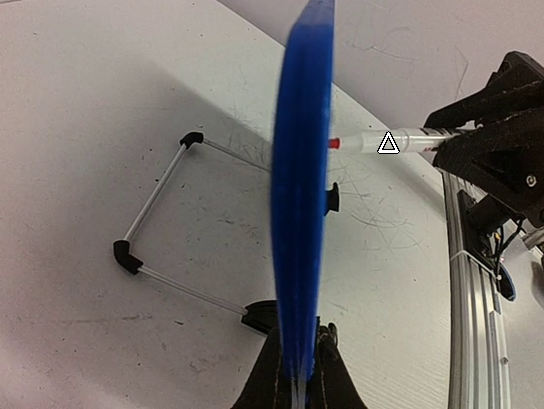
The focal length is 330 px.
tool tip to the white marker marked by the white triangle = 7.8 centimeters
